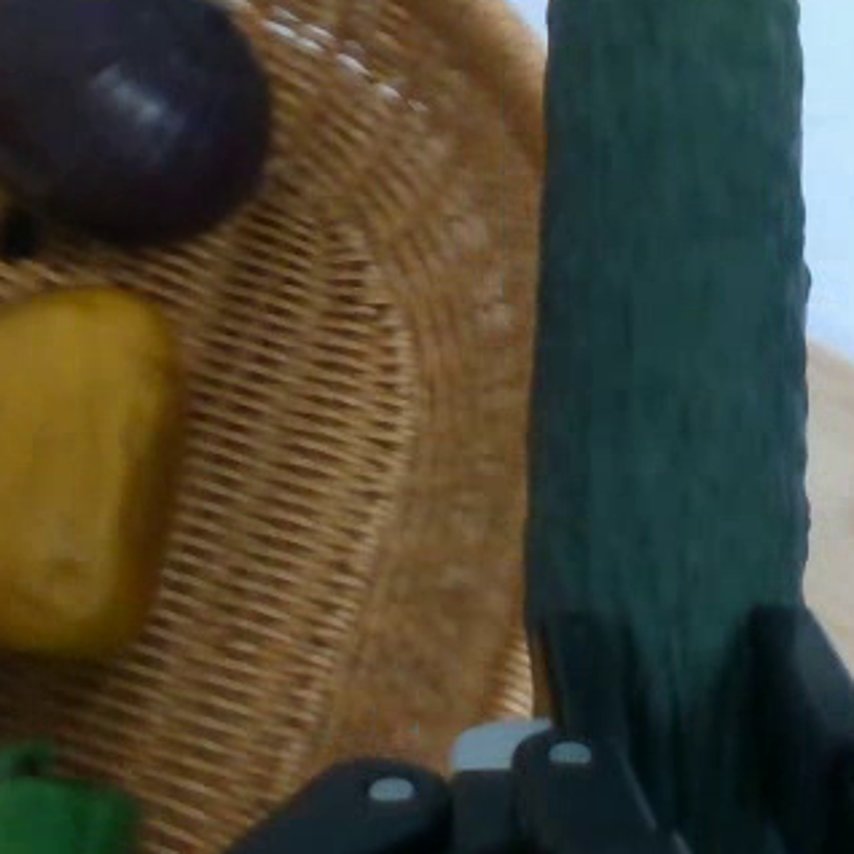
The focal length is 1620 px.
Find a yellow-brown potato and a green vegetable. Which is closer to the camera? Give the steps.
Yellow-brown potato: at (52, 452), depth: about 37.5 cm
Green vegetable: at (672, 288), depth: about 20.0 cm
Comparison: 20.0 < 37.5
Closer to the camera: green vegetable
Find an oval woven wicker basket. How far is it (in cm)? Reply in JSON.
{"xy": [339, 610], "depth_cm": 42.1}
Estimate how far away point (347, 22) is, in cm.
42.8
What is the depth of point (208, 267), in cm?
44.4
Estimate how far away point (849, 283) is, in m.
0.473
